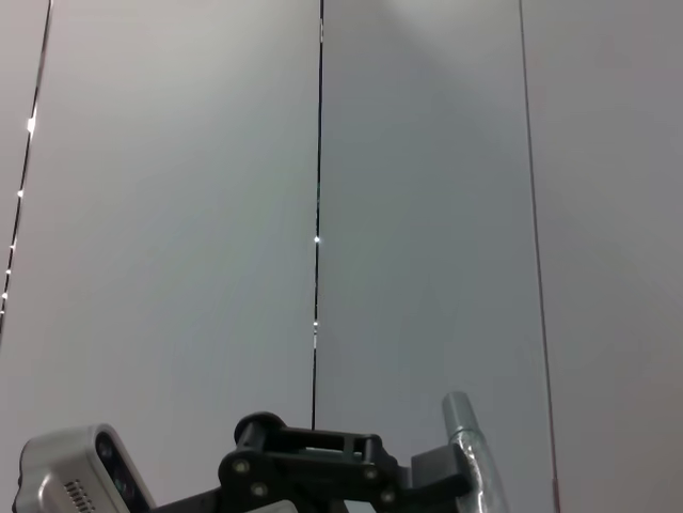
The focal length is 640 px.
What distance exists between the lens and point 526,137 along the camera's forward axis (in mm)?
681

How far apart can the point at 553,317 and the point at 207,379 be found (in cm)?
45.1

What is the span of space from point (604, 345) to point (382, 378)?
311 millimetres

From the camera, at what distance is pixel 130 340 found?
0.799 m

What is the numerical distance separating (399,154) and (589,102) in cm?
28.5

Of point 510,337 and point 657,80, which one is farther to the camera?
point 510,337

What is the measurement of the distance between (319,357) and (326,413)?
80 mm

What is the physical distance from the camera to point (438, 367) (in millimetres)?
731

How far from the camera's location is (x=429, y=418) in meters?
0.729

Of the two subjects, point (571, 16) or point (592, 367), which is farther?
point (571, 16)

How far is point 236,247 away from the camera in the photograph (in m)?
0.904

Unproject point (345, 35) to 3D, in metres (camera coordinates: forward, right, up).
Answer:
(1.024, -0.005, 0.350)

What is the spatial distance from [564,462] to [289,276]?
1.583 feet

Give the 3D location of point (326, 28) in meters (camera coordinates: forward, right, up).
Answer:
(1.081, -0.038, 0.382)

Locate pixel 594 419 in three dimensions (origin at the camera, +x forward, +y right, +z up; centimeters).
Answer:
(56.4, 21.3, -13.9)

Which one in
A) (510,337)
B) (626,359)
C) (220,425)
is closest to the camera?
(626,359)

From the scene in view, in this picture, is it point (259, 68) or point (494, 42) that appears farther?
point (259, 68)

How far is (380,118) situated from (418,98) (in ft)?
0.263

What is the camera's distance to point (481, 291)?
27.38 inches

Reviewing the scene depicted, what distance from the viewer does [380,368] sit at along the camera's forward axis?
0.816 meters

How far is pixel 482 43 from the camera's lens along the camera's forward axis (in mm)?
760

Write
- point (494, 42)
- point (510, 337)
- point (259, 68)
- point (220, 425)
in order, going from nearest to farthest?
point (510, 337) < point (494, 42) < point (220, 425) < point (259, 68)

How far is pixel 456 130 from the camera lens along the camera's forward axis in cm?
77.2
